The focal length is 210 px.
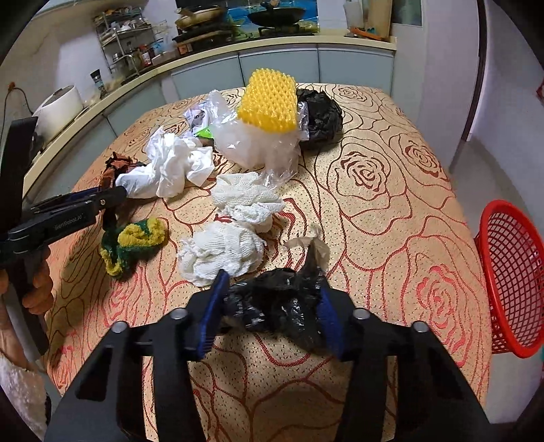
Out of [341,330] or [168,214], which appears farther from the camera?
[168,214]

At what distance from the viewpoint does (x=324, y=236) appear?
0.155 m

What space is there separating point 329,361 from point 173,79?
47.32 inches

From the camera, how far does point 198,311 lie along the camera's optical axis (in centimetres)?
8.2

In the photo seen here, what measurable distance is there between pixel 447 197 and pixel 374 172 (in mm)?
88

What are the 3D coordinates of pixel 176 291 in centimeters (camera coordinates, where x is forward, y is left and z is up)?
(14.2, 7.1, -5.2)

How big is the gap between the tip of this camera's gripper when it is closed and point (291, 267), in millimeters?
21

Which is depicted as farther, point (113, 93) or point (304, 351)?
point (113, 93)

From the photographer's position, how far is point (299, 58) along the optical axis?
2.379ft

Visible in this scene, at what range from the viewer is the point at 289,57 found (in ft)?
2.380

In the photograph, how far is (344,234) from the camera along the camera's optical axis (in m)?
0.153

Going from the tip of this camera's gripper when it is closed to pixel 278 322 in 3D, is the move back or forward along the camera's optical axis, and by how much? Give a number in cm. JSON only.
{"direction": "back", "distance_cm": 2.6}

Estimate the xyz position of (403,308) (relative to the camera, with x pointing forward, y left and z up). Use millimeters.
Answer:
(111, -89, -57)

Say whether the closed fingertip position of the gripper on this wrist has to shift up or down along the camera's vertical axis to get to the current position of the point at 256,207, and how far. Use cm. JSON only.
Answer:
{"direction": "up", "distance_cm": 4.6}

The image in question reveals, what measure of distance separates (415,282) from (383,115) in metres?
0.276

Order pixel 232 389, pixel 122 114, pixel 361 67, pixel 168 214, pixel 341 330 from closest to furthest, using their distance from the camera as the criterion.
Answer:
pixel 341 330
pixel 232 389
pixel 168 214
pixel 122 114
pixel 361 67

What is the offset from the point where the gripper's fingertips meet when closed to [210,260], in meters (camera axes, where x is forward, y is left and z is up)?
(0.000, 0.039, 0.012)

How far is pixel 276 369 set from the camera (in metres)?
0.102

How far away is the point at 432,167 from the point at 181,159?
0.277 m

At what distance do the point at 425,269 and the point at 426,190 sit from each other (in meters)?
0.091

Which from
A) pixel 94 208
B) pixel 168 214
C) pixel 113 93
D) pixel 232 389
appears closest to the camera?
pixel 232 389

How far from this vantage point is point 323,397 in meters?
0.087

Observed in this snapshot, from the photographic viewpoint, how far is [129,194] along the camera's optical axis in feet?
0.595

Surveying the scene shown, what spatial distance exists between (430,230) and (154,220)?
0.789 feet

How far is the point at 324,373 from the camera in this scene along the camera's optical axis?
0.097 meters

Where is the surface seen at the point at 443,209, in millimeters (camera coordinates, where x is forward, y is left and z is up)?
(151, -167, 13)

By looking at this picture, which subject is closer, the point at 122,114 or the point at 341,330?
the point at 341,330
